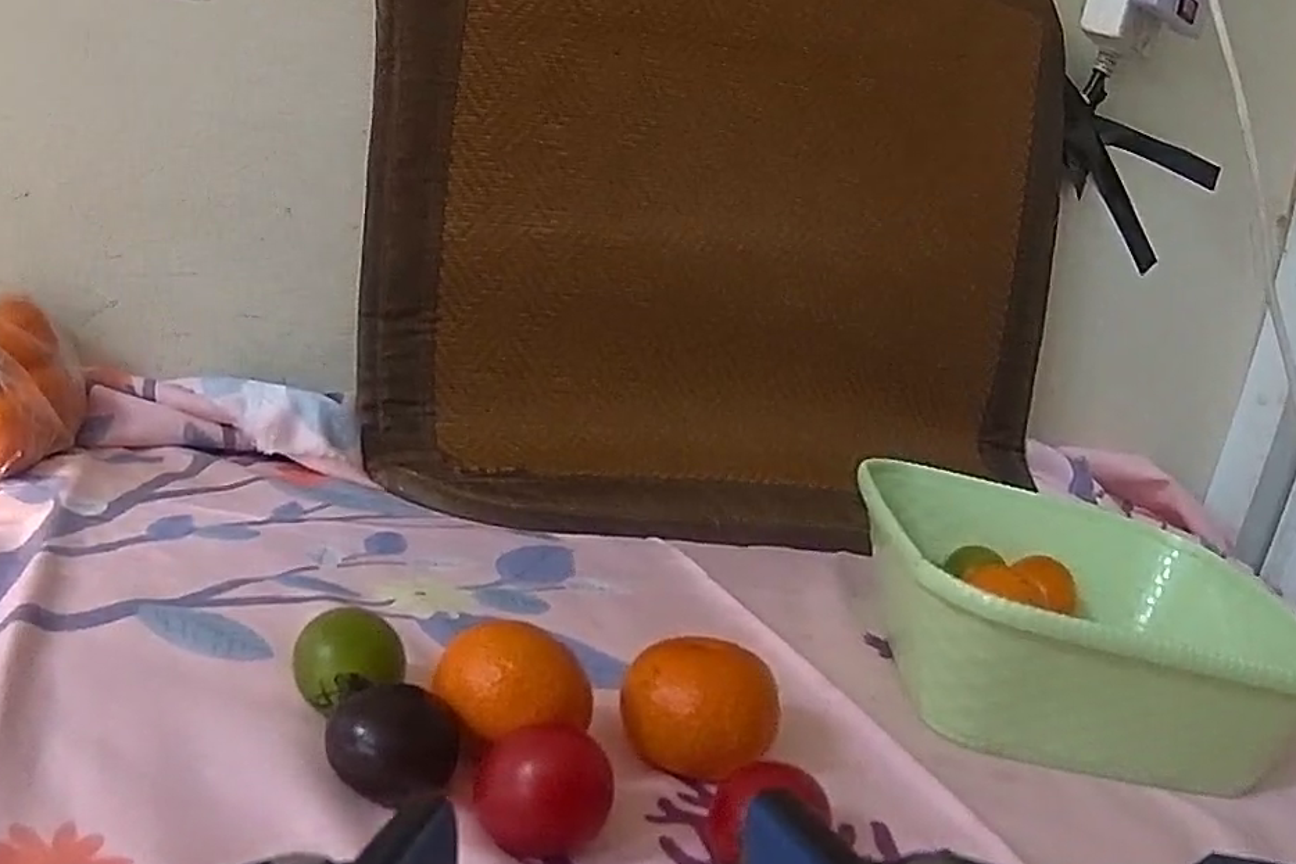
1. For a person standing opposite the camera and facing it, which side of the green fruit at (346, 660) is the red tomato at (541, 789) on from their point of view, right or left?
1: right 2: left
2
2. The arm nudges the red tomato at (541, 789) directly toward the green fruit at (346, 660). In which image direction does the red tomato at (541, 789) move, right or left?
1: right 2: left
2
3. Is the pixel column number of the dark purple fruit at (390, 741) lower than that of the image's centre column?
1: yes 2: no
1
